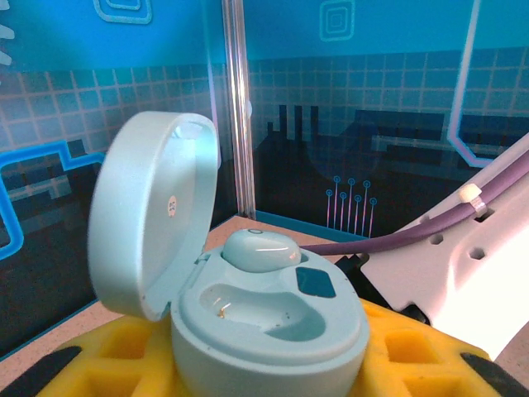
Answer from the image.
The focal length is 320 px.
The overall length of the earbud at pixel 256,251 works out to 2.0 cm.
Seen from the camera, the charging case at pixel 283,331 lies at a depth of 6.0 cm.
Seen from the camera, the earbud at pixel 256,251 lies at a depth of 7.8 cm.
